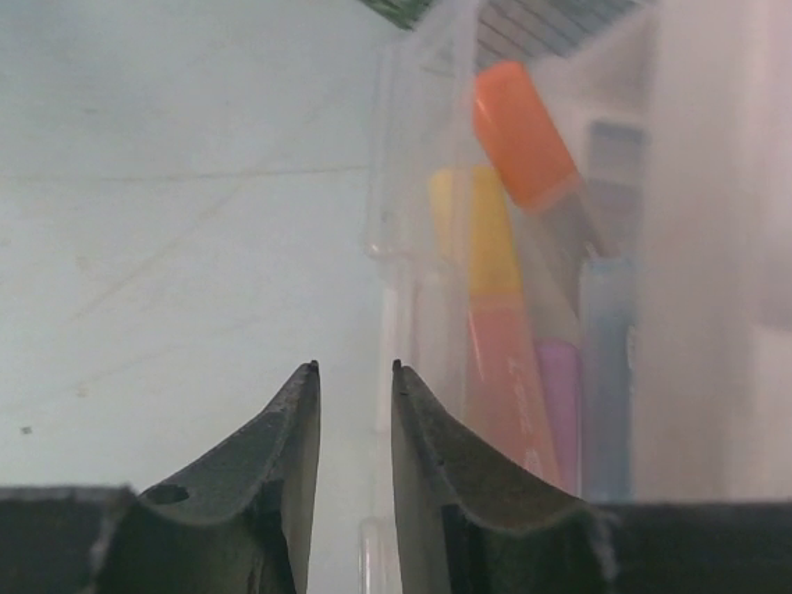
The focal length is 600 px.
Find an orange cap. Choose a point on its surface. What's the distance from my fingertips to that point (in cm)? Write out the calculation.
Where the fingertips would meet: pixel (354, 374), depth ≈ 14.9 cm
Orange cap: pixel (518, 132), depth ≈ 20.3 cm
Forward = object depth − fingertip depth = 20.3 − 14.9 = 5.4 cm
Right of the fingertips ≈ 5.5 cm
Down from the fingertips ≈ -7.6 cm
Total distance = √(forward² + right² + down²) = √(5.4² + 5.5² + (-7.6)²) = 10.8 cm
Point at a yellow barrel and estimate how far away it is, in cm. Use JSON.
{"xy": [490, 237], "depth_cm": 19.8}
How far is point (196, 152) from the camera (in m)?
0.313
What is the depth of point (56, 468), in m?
0.286
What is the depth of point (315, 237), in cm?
32.9
